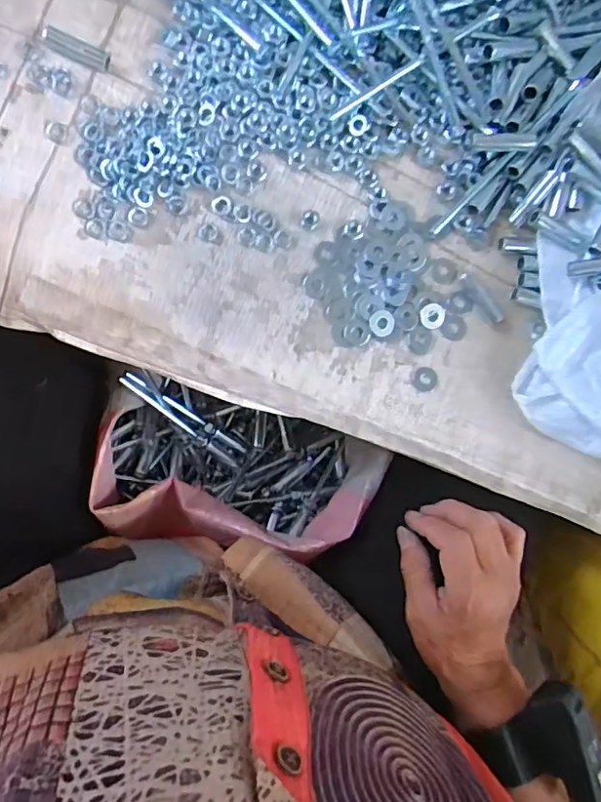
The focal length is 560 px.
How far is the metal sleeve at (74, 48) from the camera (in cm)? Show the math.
Edges: (39, 33), (109, 65)
Actual span ≈ 5.2 cm
Span in pixels = √((109 - 39)² + (65 - 33)²) = 77 px
Distance from the camera = focal length × actual span / span in pixels = 560 × 5.2 / 77 = 37.8 cm
